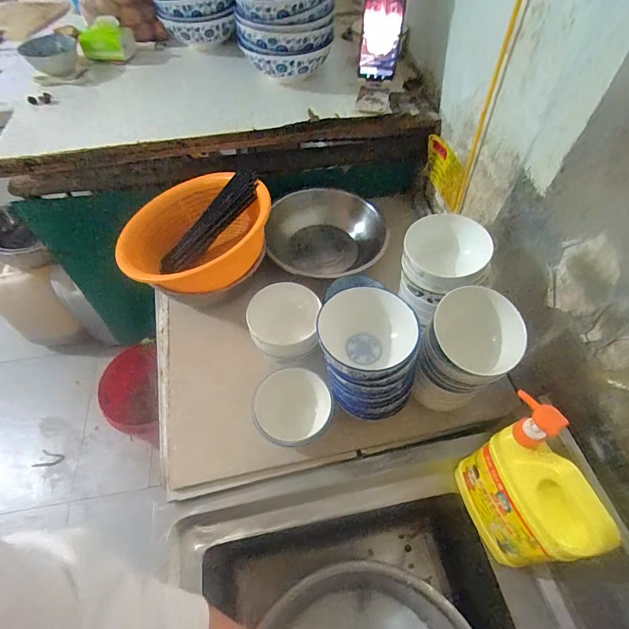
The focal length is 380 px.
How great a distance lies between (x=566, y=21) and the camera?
479mm

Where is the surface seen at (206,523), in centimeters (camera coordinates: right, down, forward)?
(-16.5, 31.9, 58.1)

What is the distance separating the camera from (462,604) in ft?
2.173

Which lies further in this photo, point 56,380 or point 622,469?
point 56,380

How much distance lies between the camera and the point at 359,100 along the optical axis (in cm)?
82.1

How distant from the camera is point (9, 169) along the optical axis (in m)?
0.743

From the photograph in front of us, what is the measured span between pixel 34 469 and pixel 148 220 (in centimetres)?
113.9

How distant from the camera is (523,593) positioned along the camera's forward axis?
0.539 m

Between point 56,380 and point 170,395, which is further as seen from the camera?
point 56,380

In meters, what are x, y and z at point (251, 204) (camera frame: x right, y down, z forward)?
(-0.118, -0.206, 0.712)

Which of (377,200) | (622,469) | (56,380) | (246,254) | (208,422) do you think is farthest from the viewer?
(56,380)

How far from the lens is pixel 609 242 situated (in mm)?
464

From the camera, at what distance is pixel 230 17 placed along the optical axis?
925 mm

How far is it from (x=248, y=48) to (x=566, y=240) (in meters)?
0.731

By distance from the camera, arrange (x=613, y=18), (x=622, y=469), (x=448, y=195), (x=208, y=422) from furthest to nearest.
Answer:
(x=448, y=195) → (x=208, y=422) → (x=622, y=469) → (x=613, y=18)

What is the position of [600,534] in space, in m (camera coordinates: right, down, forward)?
(0.299, 0.230, 0.398)

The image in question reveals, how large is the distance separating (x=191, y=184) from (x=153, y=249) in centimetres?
15.6

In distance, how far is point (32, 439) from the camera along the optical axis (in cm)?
142.0

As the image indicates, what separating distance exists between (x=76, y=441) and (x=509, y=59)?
1661 mm

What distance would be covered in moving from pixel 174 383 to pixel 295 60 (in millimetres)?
702

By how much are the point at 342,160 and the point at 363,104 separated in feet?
0.435

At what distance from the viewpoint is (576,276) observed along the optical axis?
0.519 meters
